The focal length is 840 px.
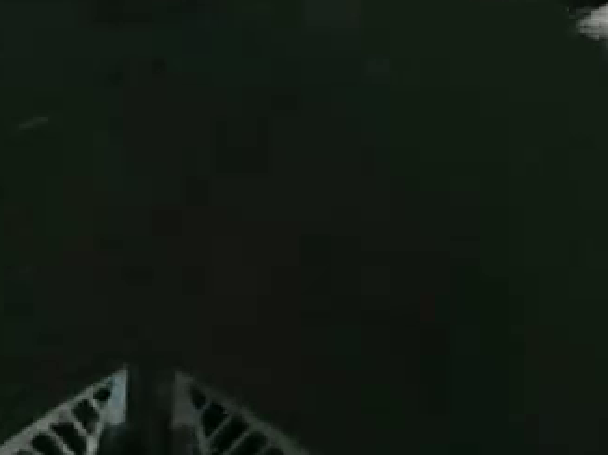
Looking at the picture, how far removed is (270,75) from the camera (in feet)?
1.436

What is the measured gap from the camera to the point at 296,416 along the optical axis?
344mm

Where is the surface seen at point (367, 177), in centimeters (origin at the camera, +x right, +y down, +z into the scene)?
(3.0, -2.4, 41.8)

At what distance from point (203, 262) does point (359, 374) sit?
0.083m

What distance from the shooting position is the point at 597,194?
44.7cm

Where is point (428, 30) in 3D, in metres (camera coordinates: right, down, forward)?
(0.067, -0.107, 0.481)

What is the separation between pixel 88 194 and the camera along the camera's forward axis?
0.374 m

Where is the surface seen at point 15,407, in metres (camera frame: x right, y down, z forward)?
(-0.111, 0.070, 0.314)

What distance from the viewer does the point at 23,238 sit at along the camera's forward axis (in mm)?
353

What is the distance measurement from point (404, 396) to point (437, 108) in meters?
0.163

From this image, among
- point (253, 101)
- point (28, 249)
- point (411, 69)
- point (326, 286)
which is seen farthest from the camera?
point (411, 69)

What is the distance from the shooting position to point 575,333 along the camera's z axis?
400 mm

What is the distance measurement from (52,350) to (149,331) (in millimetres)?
41

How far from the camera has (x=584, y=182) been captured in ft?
1.476

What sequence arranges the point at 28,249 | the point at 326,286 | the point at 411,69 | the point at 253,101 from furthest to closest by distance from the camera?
the point at 411,69 → the point at 253,101 → the point at 326,286 → the point at 28,249

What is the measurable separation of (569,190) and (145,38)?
226 mm

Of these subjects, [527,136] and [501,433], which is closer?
[501,433]

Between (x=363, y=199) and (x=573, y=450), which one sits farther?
(x=363, y=199)

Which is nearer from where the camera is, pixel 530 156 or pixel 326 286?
pixel 326 286

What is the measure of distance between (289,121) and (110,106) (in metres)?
0.088

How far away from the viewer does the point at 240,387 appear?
1.130ft

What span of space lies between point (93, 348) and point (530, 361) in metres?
0.192

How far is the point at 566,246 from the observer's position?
425 millimetres
